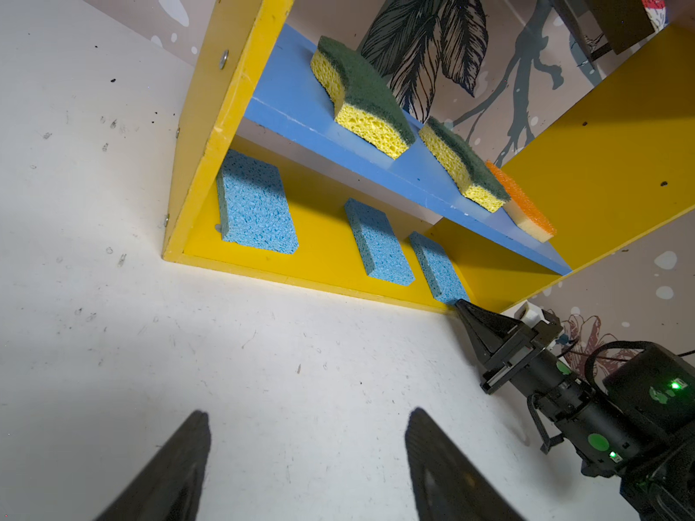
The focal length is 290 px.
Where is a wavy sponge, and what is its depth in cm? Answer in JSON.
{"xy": [367, 111], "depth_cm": 20.2}
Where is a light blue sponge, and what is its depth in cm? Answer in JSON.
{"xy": [257, 223], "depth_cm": 28.2}
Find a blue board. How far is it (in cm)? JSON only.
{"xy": [292, 107], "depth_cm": 17.6}
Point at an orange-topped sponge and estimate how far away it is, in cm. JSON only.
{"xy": [521, 209], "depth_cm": 36.8}
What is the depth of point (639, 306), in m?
0.592
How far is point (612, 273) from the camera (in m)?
0.641
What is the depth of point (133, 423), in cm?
16.6
